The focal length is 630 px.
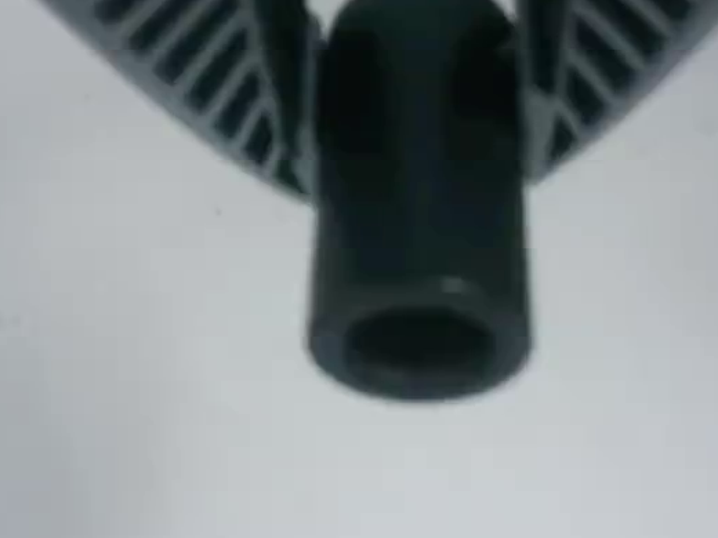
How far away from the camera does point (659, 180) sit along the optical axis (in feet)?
0.790

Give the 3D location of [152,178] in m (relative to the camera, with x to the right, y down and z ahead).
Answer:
(-0.074, -0.032, 0.224)

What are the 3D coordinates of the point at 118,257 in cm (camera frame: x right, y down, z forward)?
(-9.0, -0.4, 23.3)

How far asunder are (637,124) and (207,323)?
0.583 feet

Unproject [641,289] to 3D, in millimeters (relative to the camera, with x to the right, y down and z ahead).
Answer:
(114, 8, 256)

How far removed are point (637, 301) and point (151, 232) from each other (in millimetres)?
193

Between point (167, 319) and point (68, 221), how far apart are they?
5.1cm

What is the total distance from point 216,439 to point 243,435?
1.2 cm

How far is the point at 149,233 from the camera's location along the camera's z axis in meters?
0.231

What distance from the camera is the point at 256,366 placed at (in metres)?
0.253

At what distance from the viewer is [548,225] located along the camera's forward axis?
24.3 centimetres

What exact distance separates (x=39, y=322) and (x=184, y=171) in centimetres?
8.2

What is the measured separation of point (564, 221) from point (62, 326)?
0.197m

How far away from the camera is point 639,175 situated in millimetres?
239

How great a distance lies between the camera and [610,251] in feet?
0.817

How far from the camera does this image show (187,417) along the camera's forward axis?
0.848 feet

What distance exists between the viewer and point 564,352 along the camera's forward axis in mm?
262

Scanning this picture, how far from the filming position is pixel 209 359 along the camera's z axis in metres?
0.251
